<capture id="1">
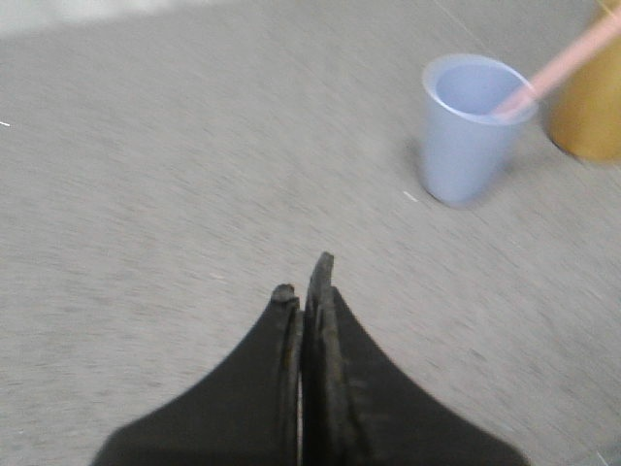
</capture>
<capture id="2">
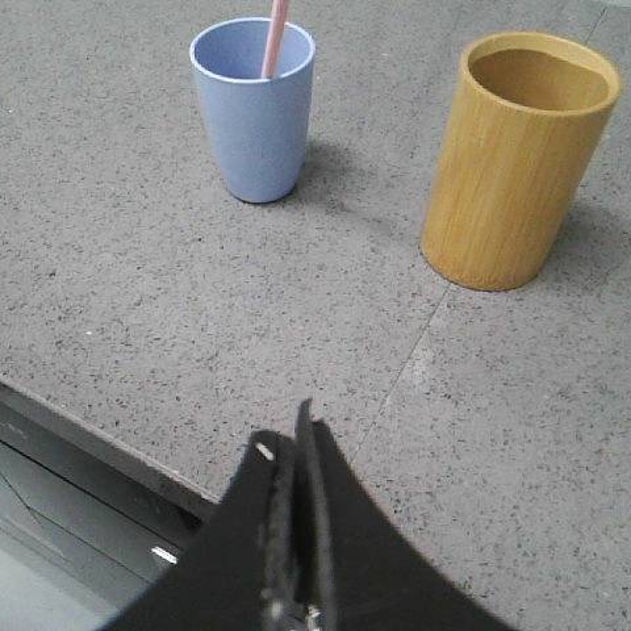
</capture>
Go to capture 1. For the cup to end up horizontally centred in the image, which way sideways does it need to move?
Left.
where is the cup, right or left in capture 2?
Right.
